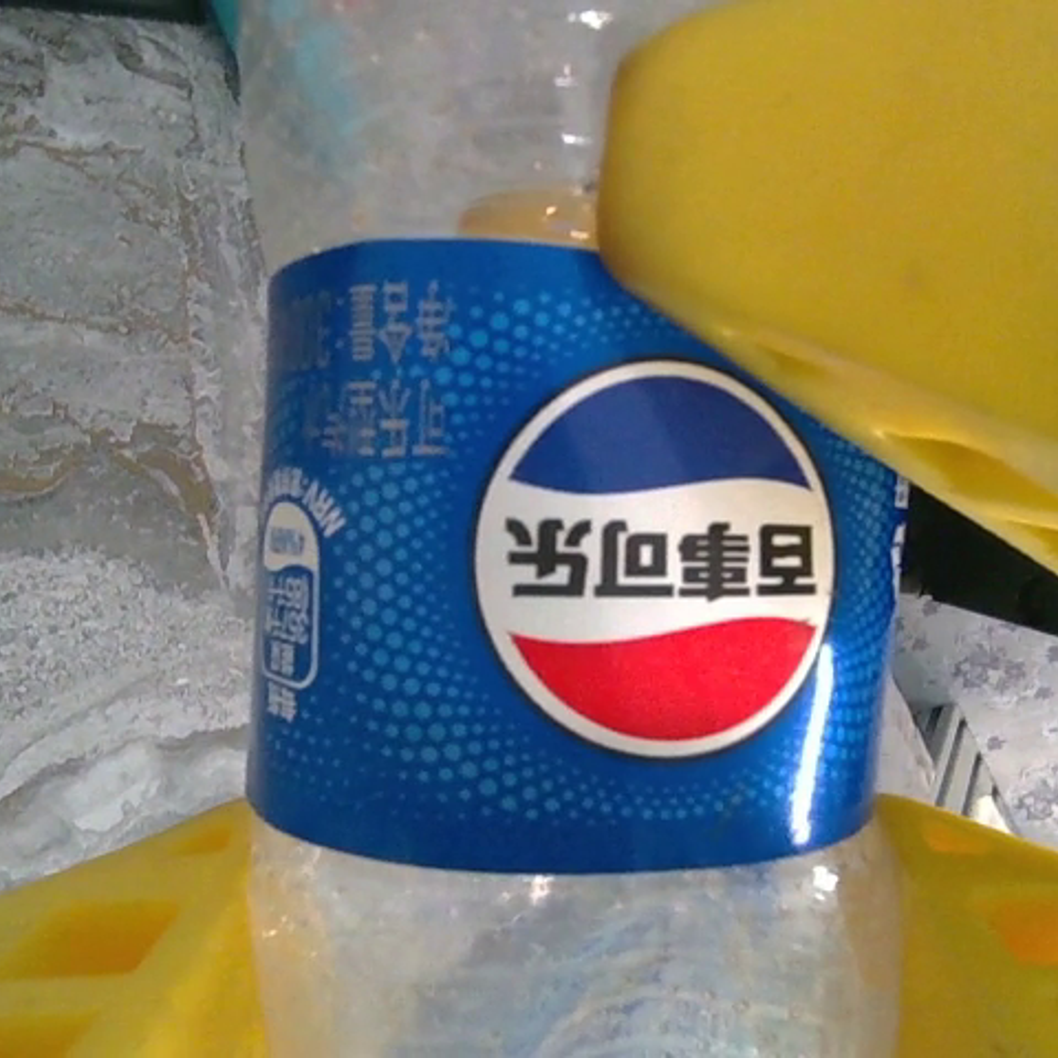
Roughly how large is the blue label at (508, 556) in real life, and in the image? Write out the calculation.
Actual size ≈ 5.3 cm
Opposite edges: (264, 546), (894, 573)
Size in the image = sqrt((894 - 264)^2 + (573 - 546)^2) = 631 px
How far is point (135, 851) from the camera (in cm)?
7.9
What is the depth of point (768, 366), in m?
0.06
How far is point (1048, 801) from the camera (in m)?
0.63
